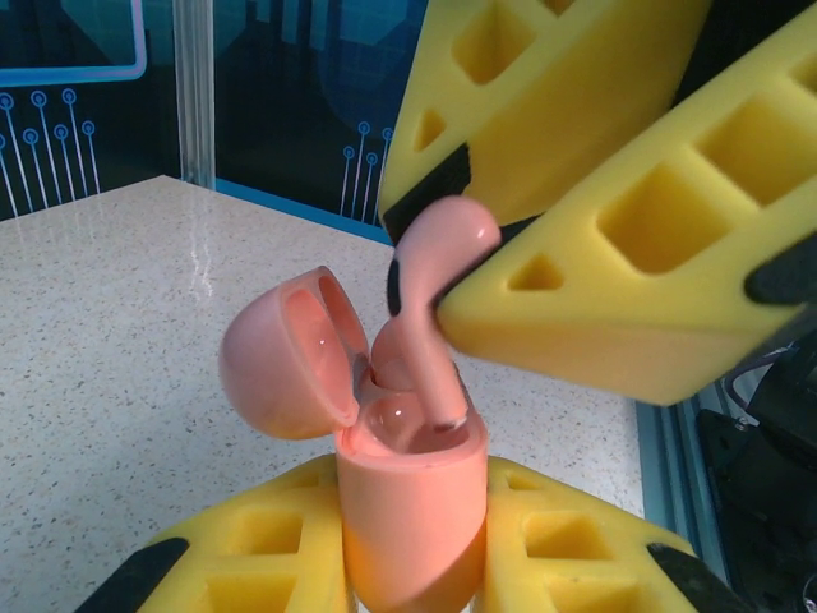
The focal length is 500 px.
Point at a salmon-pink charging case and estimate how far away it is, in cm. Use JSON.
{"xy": [301, 377], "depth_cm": 5.7}
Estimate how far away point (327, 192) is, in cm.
75.7
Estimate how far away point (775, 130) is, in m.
0.050
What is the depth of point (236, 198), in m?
0.729
